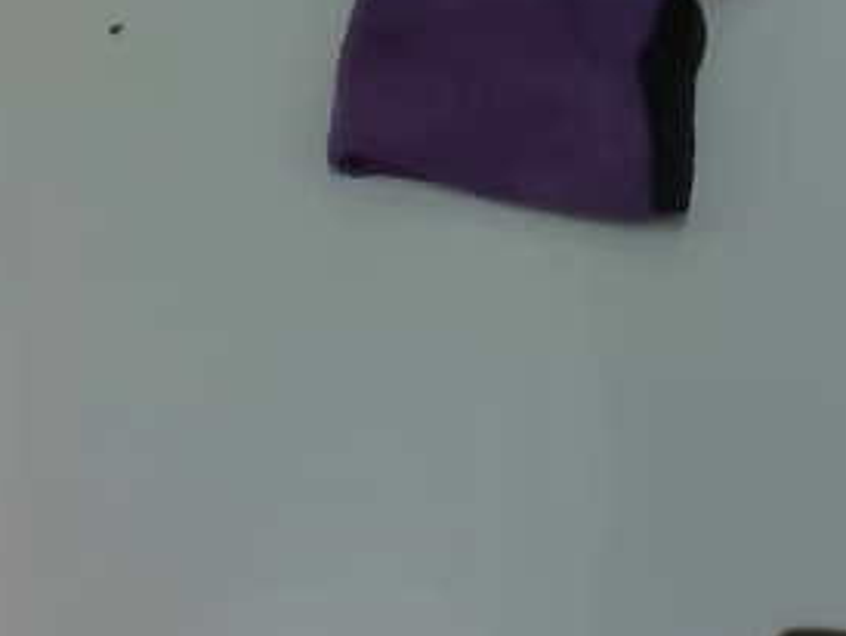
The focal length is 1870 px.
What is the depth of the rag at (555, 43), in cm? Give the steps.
Actual span ≈ 11.0 cm
Edges: (354, 12), (699, 65)
Apparent span = sqrt((699 - 354)^2 + (65 - 12)^2) = 349 px
Depth = focal length * actual span / apparent span = 1870 * 11.0 / 349 = 58.9 cm
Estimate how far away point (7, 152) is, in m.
0.572
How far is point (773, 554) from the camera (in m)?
0.506
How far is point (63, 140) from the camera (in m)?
0.575
